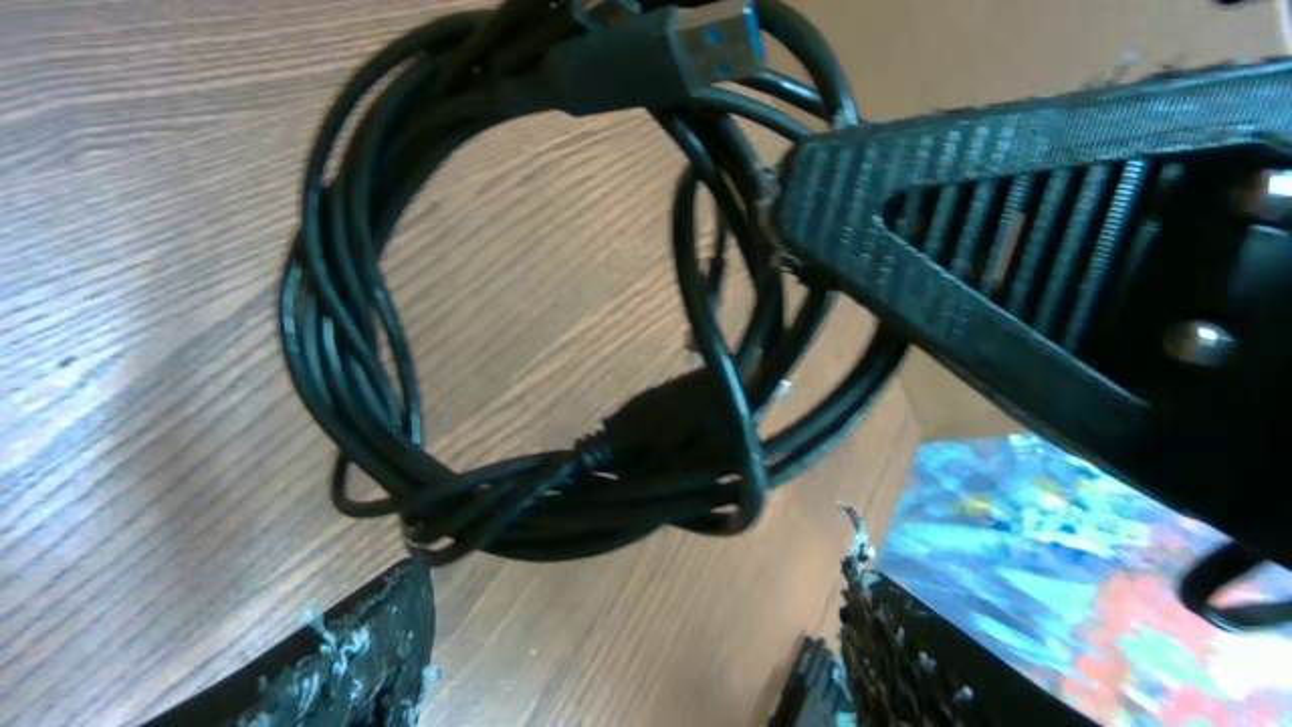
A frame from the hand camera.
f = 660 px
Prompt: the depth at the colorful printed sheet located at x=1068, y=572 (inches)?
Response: 36

